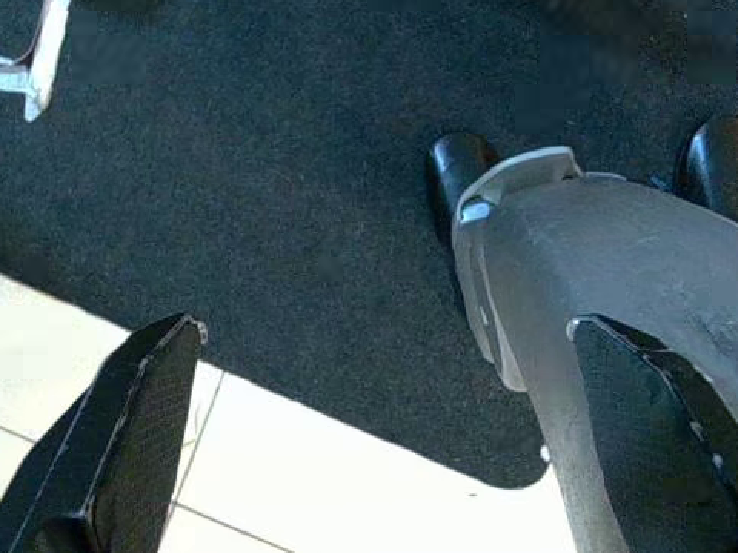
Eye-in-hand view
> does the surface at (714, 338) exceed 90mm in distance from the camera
Yes.
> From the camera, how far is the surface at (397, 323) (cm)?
Approximately 66.1cm.
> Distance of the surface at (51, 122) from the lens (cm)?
Approximately 61.7cm.
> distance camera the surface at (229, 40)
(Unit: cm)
Approximately 58.5cm.
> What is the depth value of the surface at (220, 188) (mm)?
Approximately 631mm.
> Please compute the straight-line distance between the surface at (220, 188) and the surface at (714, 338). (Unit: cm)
Approximately 56.4cm.
